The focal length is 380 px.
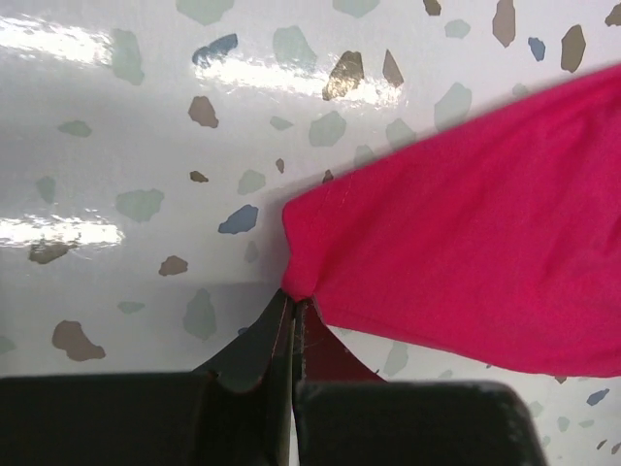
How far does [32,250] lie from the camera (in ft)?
0.40

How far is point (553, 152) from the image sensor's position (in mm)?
175

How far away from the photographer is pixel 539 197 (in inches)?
7.06

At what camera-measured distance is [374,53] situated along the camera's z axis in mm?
138

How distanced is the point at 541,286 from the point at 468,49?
12.6 cm

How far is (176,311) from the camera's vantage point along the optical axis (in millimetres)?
142

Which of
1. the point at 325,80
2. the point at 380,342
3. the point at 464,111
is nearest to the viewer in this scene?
the point at 325,80

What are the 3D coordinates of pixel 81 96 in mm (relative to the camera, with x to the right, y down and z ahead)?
(-71, -42, 113)

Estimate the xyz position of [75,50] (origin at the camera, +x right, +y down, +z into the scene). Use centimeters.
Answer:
(-7.1, -5.4, 11.0)

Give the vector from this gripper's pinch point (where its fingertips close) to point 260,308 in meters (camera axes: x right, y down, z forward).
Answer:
(-0.014, 0.005, 0.004)

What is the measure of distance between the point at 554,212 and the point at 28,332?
22.7cm

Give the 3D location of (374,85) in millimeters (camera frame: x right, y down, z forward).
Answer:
(22, -56, 142)

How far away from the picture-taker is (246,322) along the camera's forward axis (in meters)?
0.15

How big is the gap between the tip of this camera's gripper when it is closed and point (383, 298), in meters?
0.04

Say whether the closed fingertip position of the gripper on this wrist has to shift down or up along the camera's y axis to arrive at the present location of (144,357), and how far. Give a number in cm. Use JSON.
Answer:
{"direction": "down", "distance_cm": 2.2}

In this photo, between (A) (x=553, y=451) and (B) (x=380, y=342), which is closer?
(B) (x=380, y=342)

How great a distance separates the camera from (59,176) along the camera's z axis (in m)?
0.12

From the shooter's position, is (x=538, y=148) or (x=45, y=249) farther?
(x=538, y=148)

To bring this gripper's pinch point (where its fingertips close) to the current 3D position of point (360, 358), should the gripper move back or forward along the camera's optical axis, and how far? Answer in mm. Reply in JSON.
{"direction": "forward", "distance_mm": 28}

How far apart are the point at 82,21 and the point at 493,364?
23.2 cm

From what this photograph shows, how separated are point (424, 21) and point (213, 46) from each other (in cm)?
7.9

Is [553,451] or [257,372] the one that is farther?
[553,451]

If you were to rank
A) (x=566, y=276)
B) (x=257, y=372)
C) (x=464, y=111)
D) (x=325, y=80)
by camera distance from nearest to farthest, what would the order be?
(x=257, y=372)
(x=325, y=80)
(x=464, y=111)
(x=566, y=276)

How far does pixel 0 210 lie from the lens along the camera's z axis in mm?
115

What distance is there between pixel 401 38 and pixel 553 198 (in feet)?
0.36

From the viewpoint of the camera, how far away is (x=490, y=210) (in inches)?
6.80

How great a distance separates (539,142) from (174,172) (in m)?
0.16
